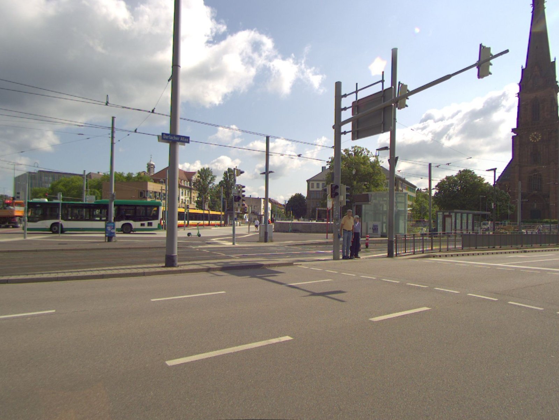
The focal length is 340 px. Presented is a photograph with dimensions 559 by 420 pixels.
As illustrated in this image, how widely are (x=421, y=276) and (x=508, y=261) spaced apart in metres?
6.81

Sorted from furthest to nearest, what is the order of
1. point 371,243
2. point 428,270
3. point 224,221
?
point 224,221, point 371,243, point 428,270

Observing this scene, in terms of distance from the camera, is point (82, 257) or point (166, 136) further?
point (82, 257)

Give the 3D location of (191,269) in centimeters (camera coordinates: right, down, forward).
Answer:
(-253, 164, 975)

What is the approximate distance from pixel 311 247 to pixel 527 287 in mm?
12185

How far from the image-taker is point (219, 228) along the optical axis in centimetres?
4613

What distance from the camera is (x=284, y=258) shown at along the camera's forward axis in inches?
523

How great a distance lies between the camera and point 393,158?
16080 mm

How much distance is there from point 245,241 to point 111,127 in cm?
1112

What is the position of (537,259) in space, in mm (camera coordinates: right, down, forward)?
(10575, 1934, 14753)

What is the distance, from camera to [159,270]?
928cm

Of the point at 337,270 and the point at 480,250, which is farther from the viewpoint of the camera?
the point at 480,250

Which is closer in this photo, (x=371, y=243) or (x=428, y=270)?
(x=428, y=270)

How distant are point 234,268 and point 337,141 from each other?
278 inches

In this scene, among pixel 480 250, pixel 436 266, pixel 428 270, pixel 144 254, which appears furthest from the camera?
pixel 480 250

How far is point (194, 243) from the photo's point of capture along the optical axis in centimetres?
1953

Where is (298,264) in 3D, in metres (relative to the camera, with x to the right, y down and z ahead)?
(0.60, 1.69, 11.10)

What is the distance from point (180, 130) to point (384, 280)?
22.9ft

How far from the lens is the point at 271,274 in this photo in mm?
9277

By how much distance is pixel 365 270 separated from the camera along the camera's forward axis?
33.1ft

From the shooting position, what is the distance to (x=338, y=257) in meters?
14.0

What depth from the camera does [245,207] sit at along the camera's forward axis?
139ft

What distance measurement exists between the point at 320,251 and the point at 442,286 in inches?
394
